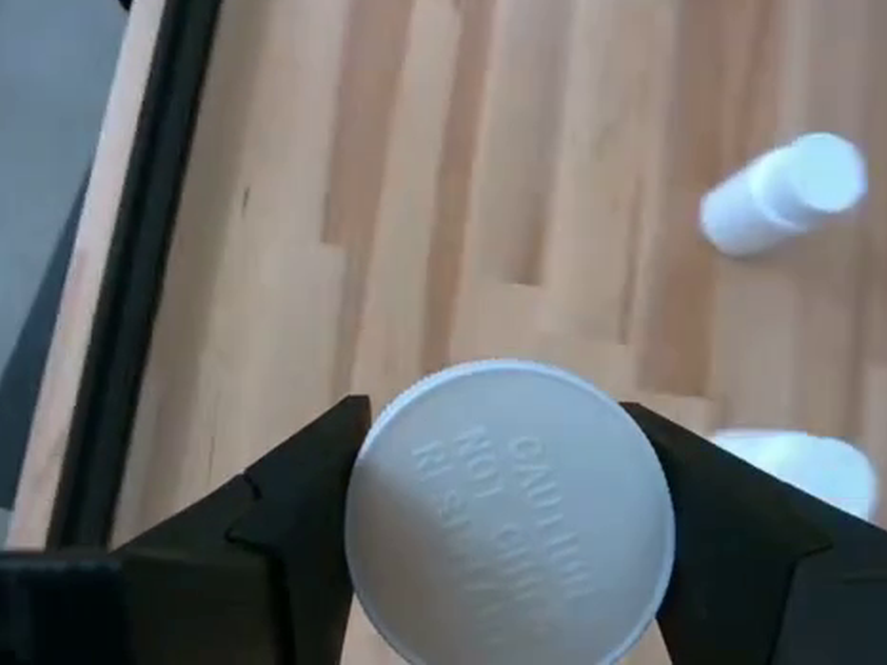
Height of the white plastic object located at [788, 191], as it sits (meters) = 0.070
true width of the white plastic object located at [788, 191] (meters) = 0.039
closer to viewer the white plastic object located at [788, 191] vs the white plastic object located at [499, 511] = white plastic object located at [499, 511]
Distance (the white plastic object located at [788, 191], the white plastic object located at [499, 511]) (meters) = 0.241
